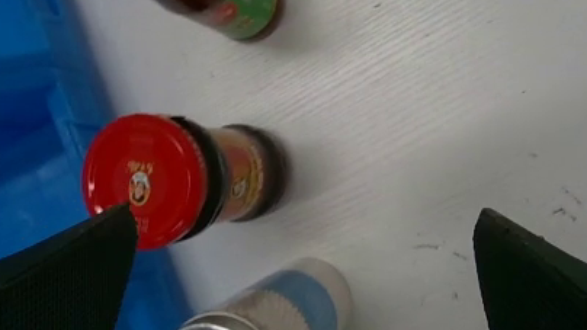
Q1. How much jaw opening does the jar at (186, 176) require?
A1. 0.059 meters.

Q2. the depth at the jar at (186, 176)?
A2. 0.265 meters.

